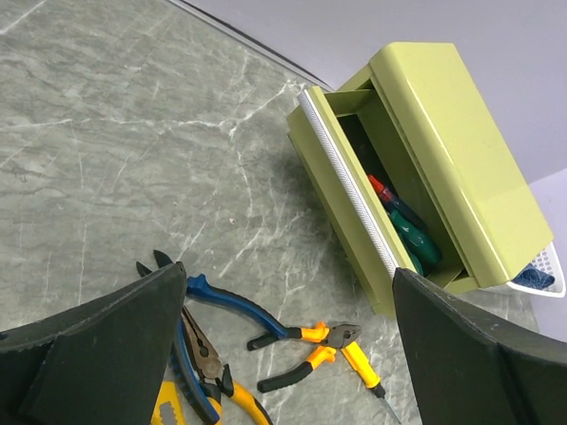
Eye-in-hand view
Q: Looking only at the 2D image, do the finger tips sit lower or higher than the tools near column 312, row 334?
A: The finger tips are higher in the 2D image.
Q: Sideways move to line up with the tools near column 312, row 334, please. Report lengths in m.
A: I'd say 0.015 metres right.
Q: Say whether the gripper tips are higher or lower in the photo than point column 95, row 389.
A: In the photo, the gripper tips appear higher than point column 95, row 389.
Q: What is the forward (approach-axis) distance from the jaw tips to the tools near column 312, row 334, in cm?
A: Still 8.6 centimetres.
